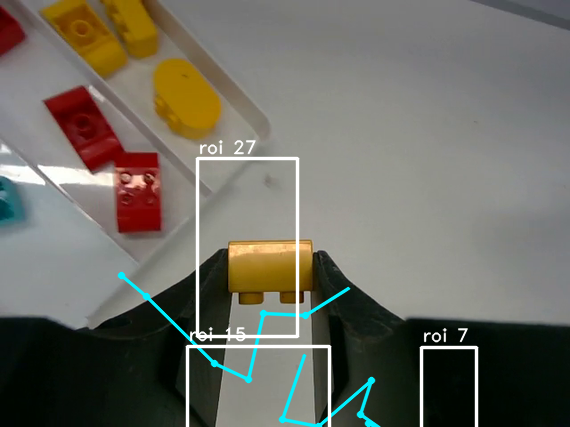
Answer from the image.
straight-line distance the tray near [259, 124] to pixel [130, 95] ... 112 millimeters
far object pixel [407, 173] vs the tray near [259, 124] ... pixel [407, 173]
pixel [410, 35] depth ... 409 millimeters
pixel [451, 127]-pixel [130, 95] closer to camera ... pixel [130, 95]
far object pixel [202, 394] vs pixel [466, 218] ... pixel [466, 218]
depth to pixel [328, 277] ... 110 millimeters
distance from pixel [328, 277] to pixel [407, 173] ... 316 millimeters
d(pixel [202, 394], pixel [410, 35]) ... 448 millimeters
